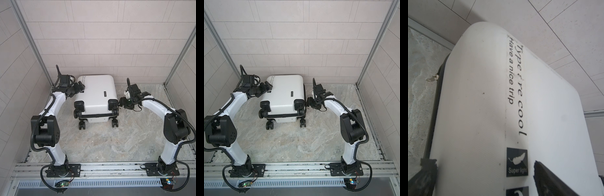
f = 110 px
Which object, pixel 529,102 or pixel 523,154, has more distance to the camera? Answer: pixel 529,102
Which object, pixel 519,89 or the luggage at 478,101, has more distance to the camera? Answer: pixel 519,89
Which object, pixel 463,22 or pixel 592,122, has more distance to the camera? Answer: pixel 592,122
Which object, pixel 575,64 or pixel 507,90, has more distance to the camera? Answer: pixel 575,64
